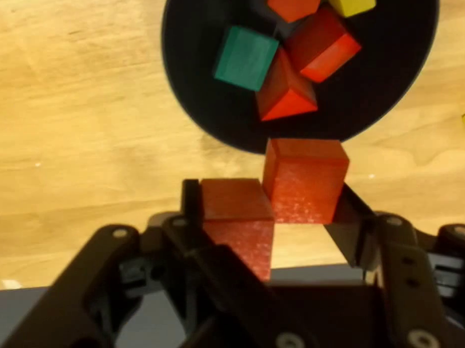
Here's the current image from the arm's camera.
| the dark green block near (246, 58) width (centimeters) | 4 |
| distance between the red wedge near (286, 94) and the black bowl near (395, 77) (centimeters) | 8 |
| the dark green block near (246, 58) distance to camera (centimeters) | 27 |
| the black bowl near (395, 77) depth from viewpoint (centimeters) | 26 |
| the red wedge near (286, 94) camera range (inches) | 11 |
